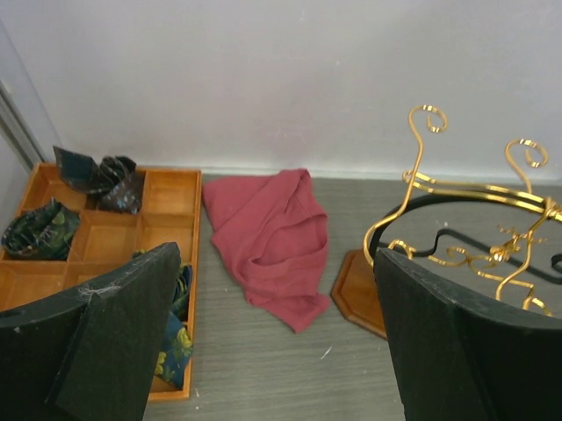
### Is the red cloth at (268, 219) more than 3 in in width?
yes

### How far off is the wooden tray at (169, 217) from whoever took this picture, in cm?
54.1

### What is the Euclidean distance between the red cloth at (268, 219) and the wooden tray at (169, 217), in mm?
158

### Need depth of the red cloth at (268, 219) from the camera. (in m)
0.574

